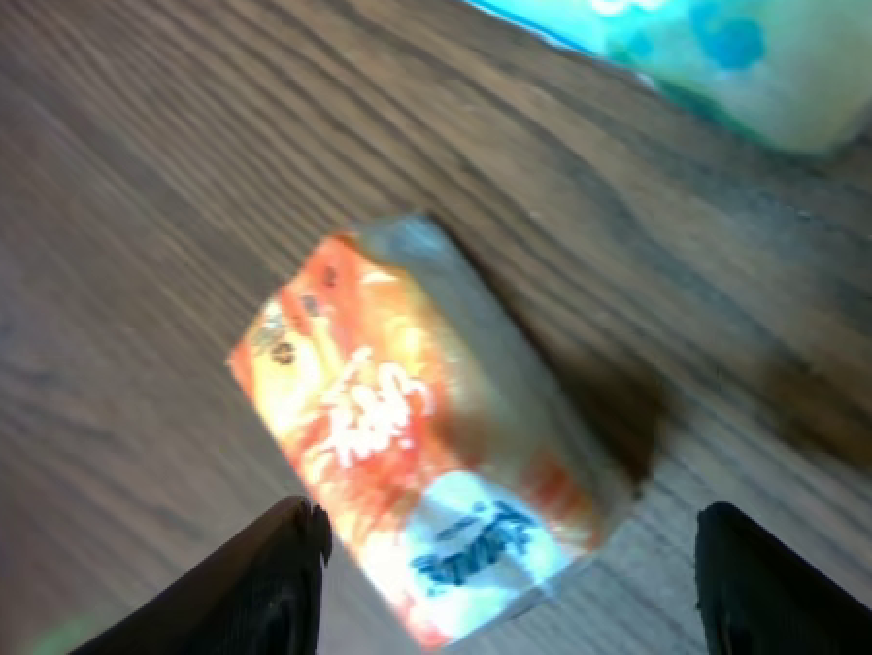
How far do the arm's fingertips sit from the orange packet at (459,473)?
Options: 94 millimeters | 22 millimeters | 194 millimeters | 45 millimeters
22 millimeters
